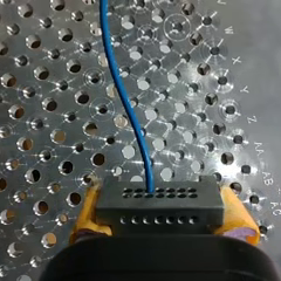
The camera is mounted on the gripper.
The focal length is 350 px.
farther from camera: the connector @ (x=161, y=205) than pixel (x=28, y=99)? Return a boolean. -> False
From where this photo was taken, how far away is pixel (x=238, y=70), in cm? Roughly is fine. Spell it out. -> Twenty-three centimetres.
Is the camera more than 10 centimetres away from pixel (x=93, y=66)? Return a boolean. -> True
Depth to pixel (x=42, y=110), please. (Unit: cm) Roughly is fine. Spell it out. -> Twenty-two centimetres.
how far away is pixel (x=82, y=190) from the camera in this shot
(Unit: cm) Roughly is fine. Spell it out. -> Twenty-two centimetres.
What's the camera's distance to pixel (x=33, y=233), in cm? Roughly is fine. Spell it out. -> Twenty-one centimetres.
